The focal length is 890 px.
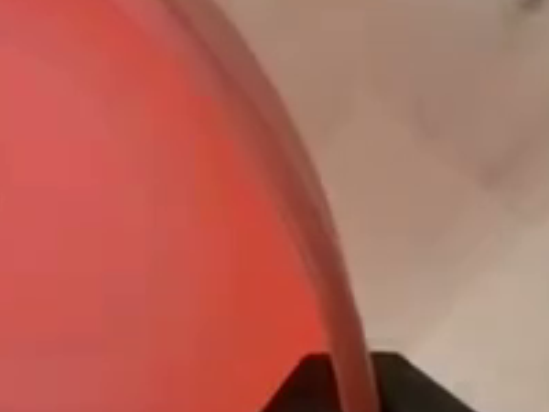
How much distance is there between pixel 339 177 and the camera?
7.82 inches

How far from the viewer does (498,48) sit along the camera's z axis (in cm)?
18.0

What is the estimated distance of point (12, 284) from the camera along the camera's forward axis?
0.139 meters

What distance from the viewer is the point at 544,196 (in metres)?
0.185

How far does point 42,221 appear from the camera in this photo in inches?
5.26

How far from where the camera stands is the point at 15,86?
0.125m

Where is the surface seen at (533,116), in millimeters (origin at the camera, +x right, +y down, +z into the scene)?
(53, -18, 181)

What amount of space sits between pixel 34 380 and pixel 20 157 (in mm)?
38

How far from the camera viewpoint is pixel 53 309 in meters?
0.139

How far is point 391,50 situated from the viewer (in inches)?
7.37

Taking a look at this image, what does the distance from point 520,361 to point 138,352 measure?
98mm

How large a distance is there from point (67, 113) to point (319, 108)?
0.266 ft

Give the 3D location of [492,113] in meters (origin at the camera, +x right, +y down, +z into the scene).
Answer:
(0.045, -0.019, 0.184)

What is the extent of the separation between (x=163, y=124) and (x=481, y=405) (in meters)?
0.119

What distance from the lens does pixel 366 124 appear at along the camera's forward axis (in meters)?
0.193

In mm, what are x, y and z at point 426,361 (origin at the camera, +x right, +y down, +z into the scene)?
(35, 36, 204)
